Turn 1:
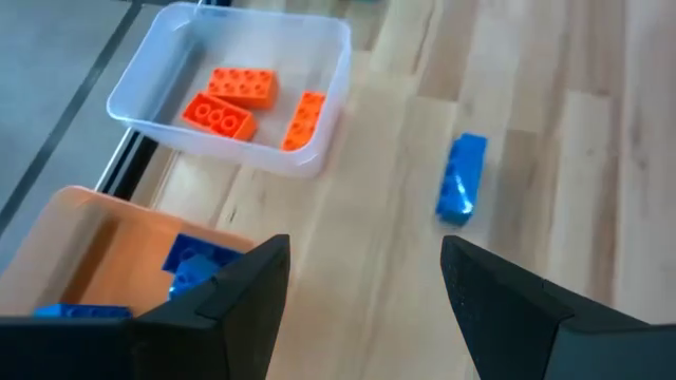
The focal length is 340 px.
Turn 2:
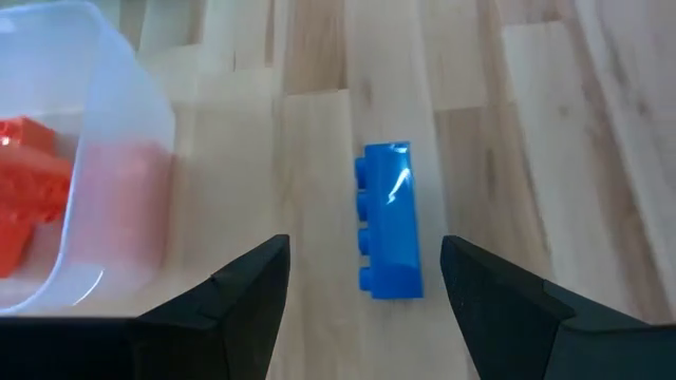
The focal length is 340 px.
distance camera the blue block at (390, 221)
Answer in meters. 0.138 m
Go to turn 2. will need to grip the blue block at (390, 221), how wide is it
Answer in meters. 0.022 m
